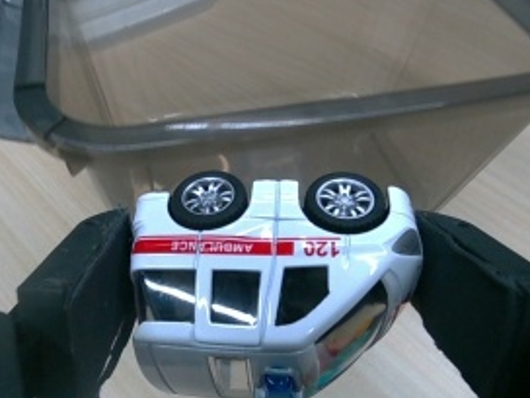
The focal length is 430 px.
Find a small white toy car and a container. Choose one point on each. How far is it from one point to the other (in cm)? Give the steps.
Small white toy car: pixel (275, 281), depth ≈ 8.3 cm
Container: pixel (295, 77), depth ≈ 34.0 cm
Difference in the image plane ≈ 12.7 cm
Depth difference = 34.0 − 8.3 = 25.7 cm
Total distance = √(difference in the image plane² + depth difference²) = √(12.7² + 25.7²) = 28.7 cm
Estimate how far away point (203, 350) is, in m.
0.080
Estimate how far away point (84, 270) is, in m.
0.070
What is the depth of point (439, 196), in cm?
24.5
